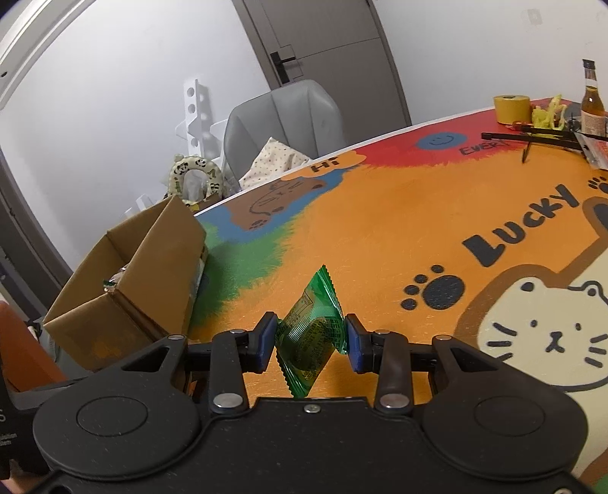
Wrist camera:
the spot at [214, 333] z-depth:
0.26 m.
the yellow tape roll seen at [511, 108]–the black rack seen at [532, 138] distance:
0.11 m.
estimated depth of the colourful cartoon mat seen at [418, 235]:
0.27 m.
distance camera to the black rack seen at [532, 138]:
0.32 m.
